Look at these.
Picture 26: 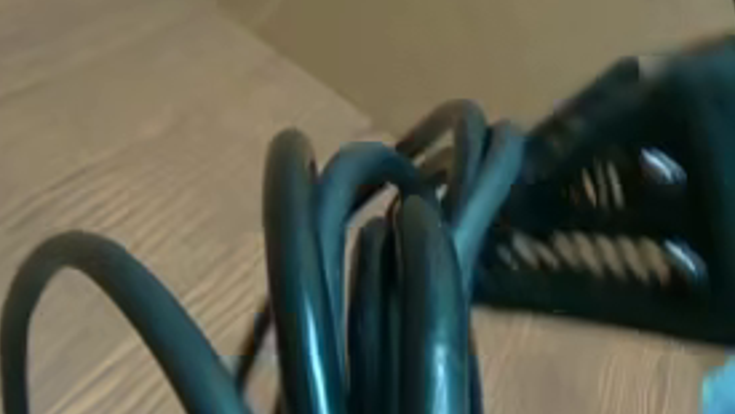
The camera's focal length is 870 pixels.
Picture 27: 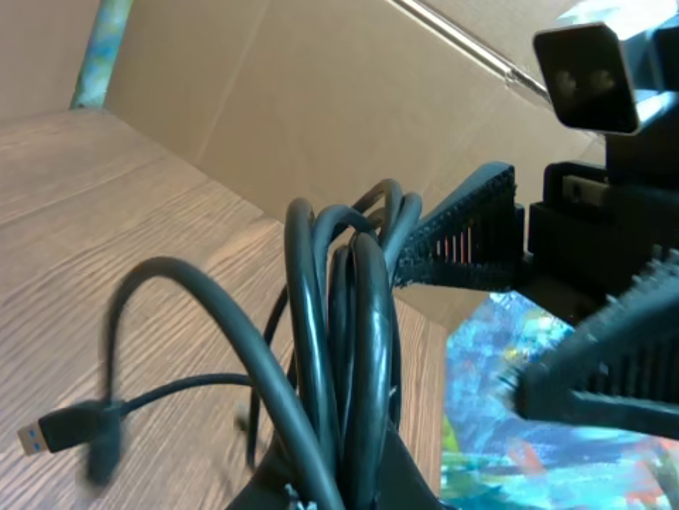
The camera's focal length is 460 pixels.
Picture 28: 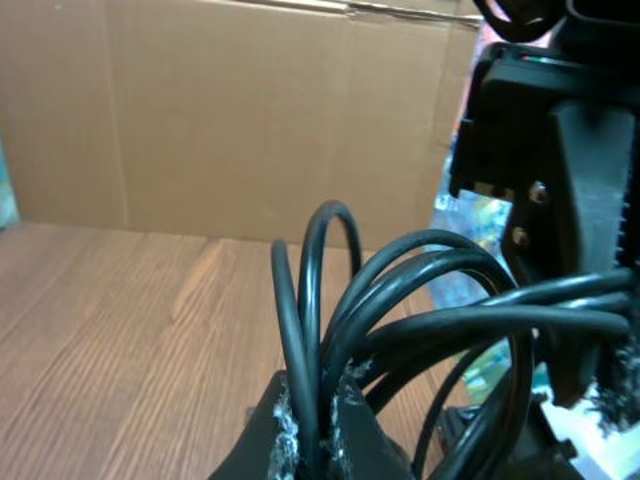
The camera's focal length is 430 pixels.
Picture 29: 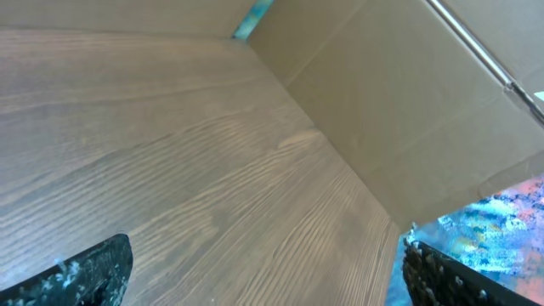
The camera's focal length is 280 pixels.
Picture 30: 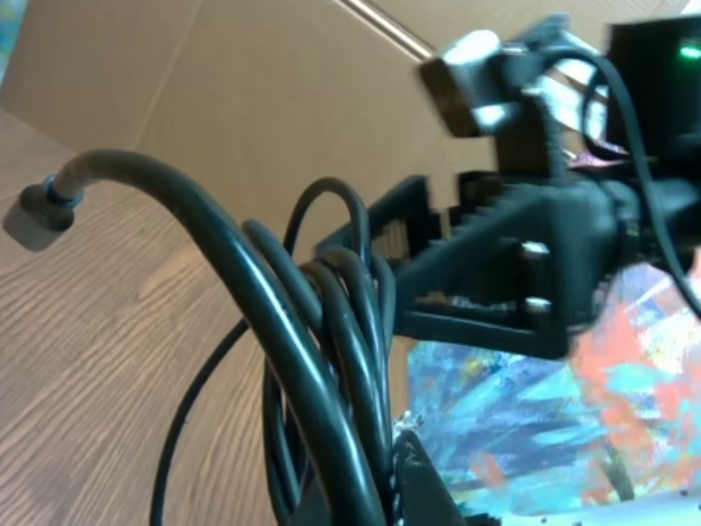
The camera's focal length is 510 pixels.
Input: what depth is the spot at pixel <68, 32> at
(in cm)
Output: about 79.1 centimeters
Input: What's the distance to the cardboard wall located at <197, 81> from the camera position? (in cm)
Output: about 79.9 centimeters
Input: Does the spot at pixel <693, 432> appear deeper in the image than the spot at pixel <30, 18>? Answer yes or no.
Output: yes
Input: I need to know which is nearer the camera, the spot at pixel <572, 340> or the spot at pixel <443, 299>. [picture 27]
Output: the spot at pixel <572, 340>
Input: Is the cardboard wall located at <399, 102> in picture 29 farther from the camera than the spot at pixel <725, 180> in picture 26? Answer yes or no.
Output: yes
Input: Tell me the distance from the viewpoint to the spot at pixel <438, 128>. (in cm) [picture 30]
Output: about 79.4 centimeters
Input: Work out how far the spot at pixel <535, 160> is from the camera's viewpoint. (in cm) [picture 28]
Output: about 14.3 centimeters
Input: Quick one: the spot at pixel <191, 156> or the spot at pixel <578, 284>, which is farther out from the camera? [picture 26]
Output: the spot at pixel <191, 156>
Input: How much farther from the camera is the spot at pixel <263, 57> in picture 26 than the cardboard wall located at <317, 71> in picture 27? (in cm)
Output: 13.6 centimeters
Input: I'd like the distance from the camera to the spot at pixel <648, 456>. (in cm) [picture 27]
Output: about 92.6 centimeters
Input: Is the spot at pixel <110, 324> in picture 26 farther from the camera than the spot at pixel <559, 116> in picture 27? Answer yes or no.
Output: yes
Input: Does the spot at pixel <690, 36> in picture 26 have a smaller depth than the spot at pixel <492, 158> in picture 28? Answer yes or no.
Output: no
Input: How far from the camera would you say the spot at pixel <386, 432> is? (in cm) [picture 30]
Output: about 8.0 centimeters
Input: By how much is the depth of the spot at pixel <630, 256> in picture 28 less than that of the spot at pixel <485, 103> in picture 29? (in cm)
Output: 53.8 centimeters
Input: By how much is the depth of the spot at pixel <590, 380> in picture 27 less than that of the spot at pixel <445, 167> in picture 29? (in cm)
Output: 61.0 centimeters
